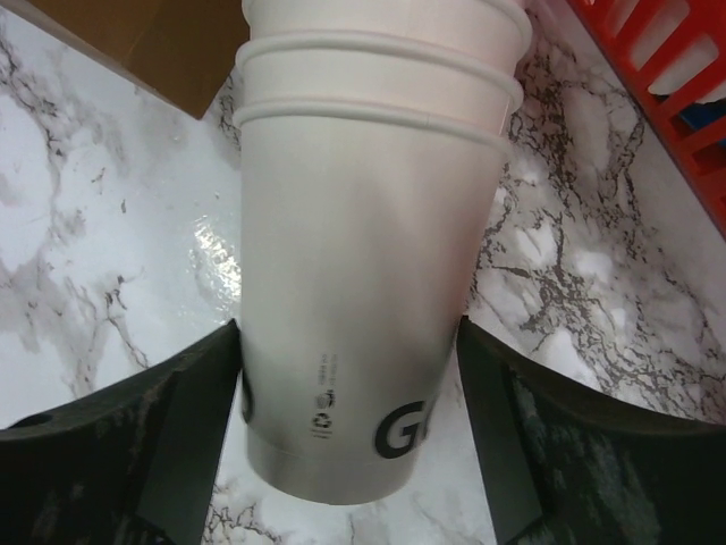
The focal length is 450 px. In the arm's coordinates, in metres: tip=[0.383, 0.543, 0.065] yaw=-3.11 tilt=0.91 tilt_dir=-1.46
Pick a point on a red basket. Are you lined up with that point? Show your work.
Red basket: at (697, 152)
Going straight down, the gripper lands at: (347, 333)
Offset right in the image ~ 0.119 m
Offset up in the image ~ 0.060 m
Image right, in the arm's axes = (cos(yaw), sin(yaw)) = (cos(-3.11), sin(-3.11)) = (-1.000, -0.032)
Image up, in the arm's axes = (-sin(yaw), cos(yaw)) = (0.032, -1.000)
Move = offset right * image right + offset up * image up = 0.119 * (-1.000, -0.032) + 0.060 * (0.032, -1.000) = (-0.117, -0.064) m
Goal = tip + move = (0.383, 0.543) + (-0.117, -0.064) = (0.266, 0.479) m
Distance to move = sqrt((-0.117)**2 + (-0.064)**2) = 0.133 m
Lined up (within 0.02 m)? 0.133 >= 0.02, so no
